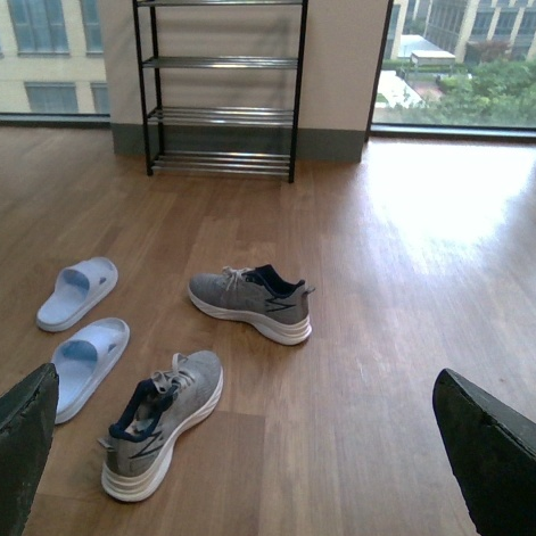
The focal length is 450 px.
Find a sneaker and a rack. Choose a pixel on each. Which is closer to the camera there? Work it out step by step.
Sneaker: pixel (172, 401), depth ≈ 62.6 cm
Rack: pixel (159, 116), depth ≈ 171.7 cm
Depths: 62.6 < 171.7
Closer to the camera: sneaker
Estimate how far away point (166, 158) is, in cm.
179.6
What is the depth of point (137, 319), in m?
0.931
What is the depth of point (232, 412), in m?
0.733
